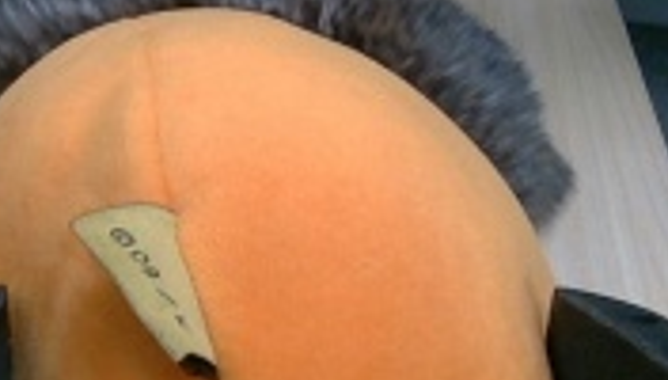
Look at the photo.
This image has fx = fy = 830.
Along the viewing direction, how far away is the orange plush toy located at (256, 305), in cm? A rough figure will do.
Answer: About 8 centimetres.
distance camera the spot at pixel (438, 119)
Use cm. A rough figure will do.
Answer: About 10 centimetres.
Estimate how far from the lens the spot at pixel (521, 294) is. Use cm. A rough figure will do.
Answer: About 9 centimetres.
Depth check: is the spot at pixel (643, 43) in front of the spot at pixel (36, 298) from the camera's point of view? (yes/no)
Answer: No.
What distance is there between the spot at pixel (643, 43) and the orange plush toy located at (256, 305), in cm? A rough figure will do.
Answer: About 154 centimetres.
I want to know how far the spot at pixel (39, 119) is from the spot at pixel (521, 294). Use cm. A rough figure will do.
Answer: About 6 centimetres.
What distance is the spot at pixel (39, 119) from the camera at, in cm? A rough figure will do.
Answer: About 9 centimetres.
